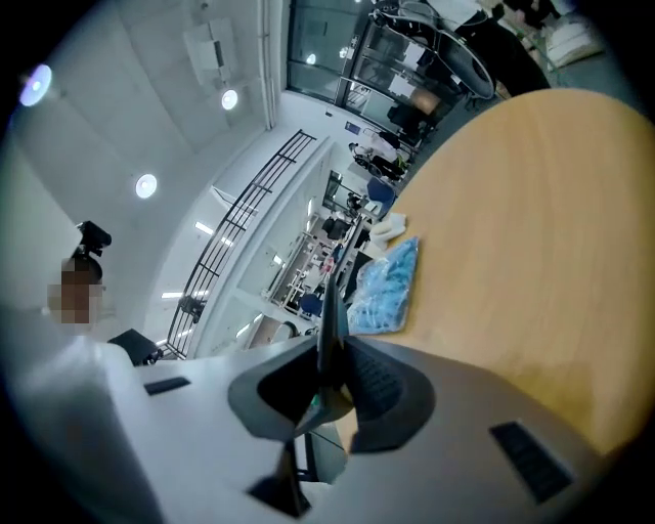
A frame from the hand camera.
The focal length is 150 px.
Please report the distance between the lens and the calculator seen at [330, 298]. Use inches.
4.4 inches

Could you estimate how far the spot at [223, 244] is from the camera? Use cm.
361.7 centimeters

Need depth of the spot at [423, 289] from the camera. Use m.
0.319 meters

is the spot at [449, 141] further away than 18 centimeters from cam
Yes

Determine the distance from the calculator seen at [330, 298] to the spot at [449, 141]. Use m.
0.790 meters

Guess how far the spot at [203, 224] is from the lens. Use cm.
388.8 centimeters

